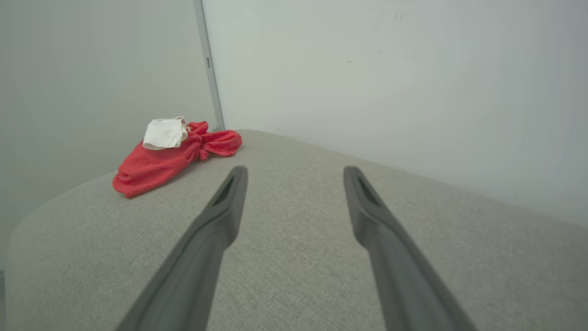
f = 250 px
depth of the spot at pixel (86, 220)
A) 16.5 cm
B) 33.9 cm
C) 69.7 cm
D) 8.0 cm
B

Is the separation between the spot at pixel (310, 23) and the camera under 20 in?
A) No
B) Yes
A

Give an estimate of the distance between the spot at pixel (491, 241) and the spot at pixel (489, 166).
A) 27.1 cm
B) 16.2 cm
A

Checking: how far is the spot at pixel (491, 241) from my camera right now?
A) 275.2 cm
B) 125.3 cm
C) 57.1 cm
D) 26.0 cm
D

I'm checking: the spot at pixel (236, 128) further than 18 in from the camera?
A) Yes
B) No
A

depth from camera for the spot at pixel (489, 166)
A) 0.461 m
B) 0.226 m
A

